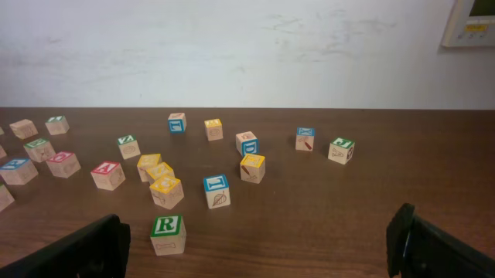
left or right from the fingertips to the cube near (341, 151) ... right
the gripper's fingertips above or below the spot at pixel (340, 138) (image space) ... below
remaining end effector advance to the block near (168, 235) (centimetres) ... 12.7
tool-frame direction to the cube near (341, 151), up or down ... down
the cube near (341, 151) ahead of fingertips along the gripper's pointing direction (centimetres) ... 29.6
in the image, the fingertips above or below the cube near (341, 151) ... below
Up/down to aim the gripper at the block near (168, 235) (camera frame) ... down
